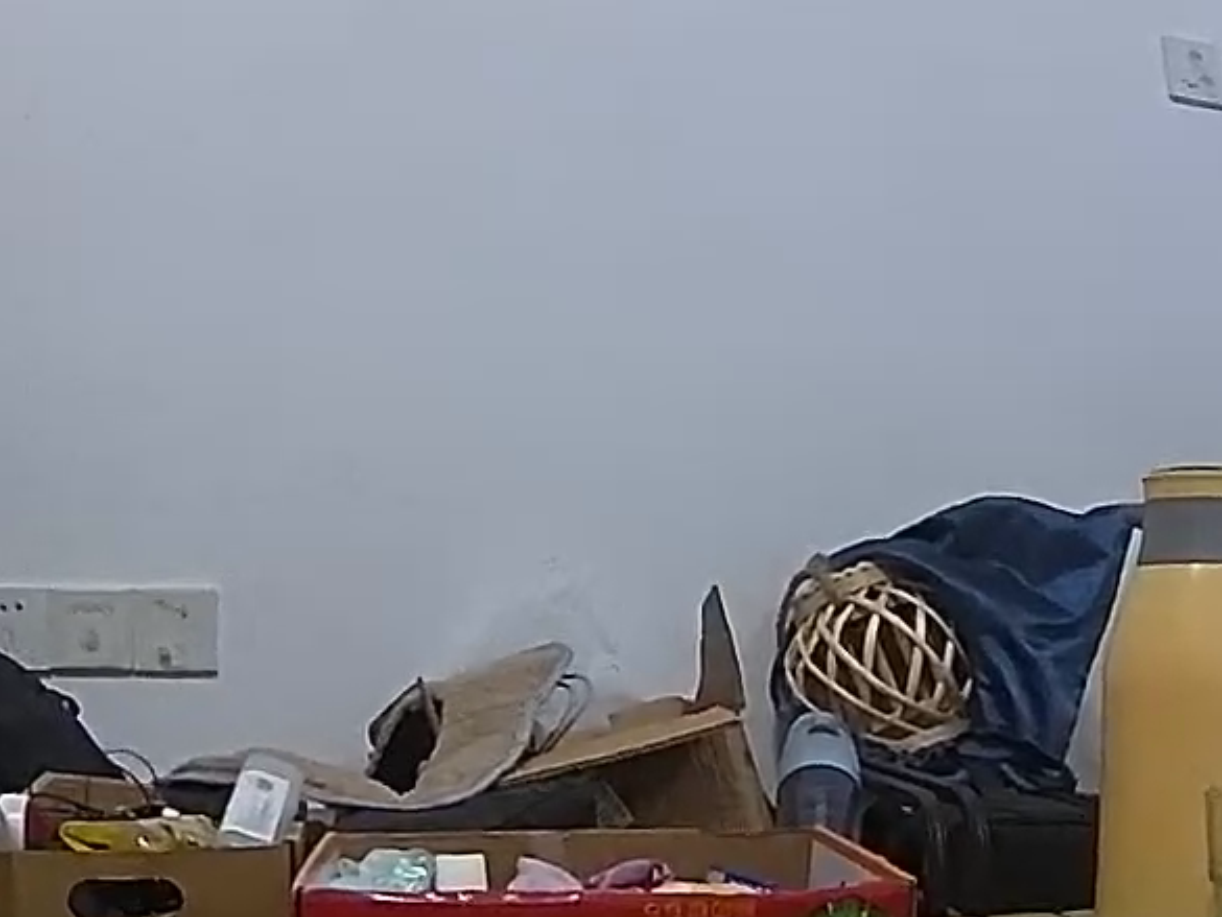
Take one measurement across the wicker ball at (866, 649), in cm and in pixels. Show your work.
Actual size ≈ 21.0 cm
Edge pixels: (787, 600), (968, 713)
Size in pixels = √((968 − 787)² + (713 − 600)²) = 213 px
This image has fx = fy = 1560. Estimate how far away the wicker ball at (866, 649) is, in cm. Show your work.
Depth = focal length × actual size / size in pixels = 1560 × 21.0 / 213 = 153.8 cm
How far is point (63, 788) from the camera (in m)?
1.202
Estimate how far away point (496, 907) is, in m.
0.780
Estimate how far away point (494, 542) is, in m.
1.573
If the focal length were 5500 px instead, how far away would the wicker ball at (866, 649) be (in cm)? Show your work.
Depth = focal length × actual size / size in pixels = 5500 × 21.0 / 213 = 542.3 cm
